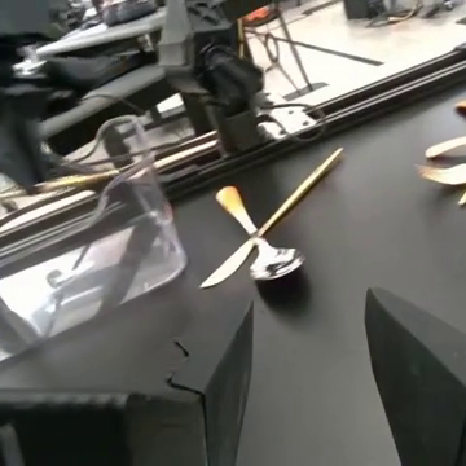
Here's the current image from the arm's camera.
Q: What's the distance between the gripper's fingertips and the bin located at (20, 291)?
A: 19.4 centimeters
B: 32.2 centimeters
A: B: 32.2 centimeters
